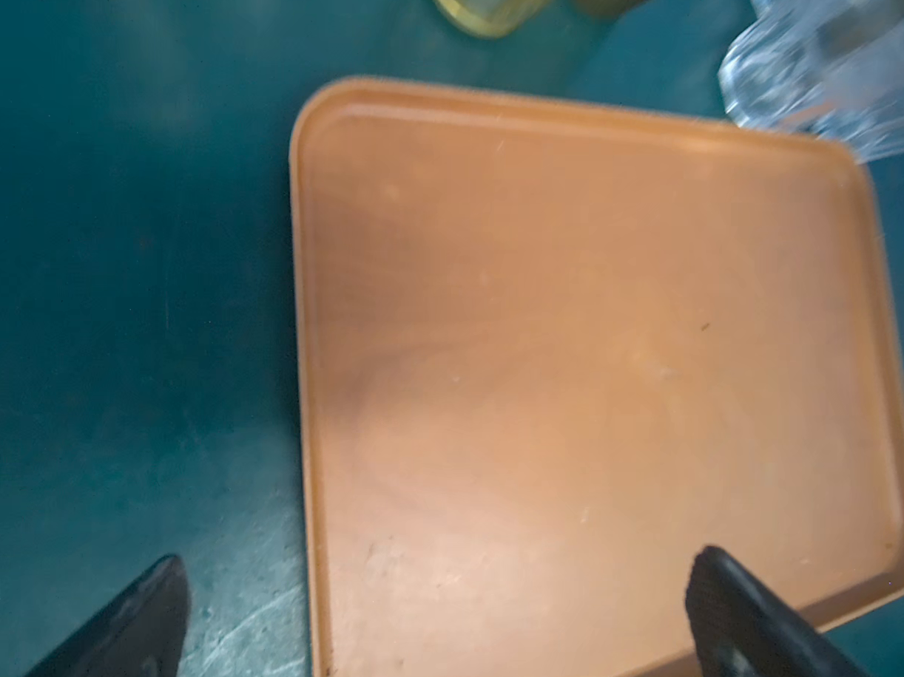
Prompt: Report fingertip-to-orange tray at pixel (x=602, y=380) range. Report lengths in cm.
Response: 17.7 cm.

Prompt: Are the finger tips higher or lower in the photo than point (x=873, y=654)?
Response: Higher.

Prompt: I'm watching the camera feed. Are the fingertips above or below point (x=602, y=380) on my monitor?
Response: Below.

